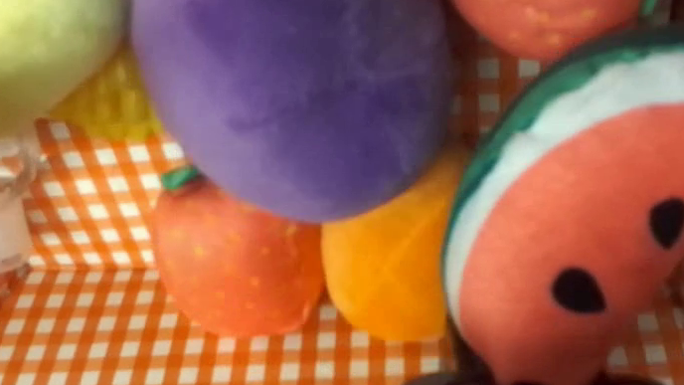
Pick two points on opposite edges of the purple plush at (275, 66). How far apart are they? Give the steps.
True span ≈ 5.8 cm
Endpoints: (140, 66), (449, 66)
Span in pixels = 449 − 140 = 309 px
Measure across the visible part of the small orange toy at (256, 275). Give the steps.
True span ≈ 5.4 cm
Endpoints: (150, 225), (316, 304)
Span in pixels = √((316 − 150)² + (304 − 225)²) = 184 px
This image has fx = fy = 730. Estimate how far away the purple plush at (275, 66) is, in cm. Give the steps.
Depth = focal length × true span ÷ span in pixels = 730 × 5.8 ÷ 309 = 13.7 cm
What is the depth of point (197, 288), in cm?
20.1
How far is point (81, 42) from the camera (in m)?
0.134
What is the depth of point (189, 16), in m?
0.128
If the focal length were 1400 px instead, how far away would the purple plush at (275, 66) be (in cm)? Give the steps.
Depth = focal length × true span ÷ span in pixels = 1400 × 5.8 ÷ 309 = 26.3 cm
